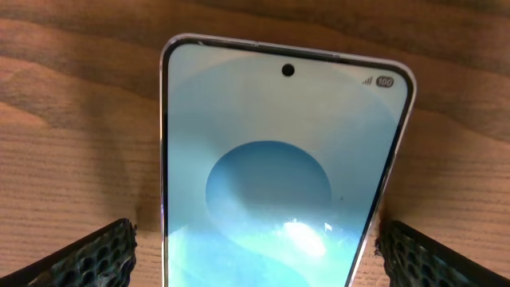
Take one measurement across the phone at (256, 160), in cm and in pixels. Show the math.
True span ≈ 7.4 cm
Edge pixels: (162, 160), (392, 160)
Apparent span = 392 − 162 = 230 px
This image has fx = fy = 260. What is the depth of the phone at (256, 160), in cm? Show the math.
Distance = focal length × true span / apparent span = 260 × 7.4 / 230 = 8.4 cm
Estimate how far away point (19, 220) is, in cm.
10.0
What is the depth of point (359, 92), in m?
0.07
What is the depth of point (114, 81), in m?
0.08
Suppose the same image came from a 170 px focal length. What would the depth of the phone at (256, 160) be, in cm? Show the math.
Distance = focal length × true span / apparent span = 170 × 7.4 / 230 = 5.5 cm
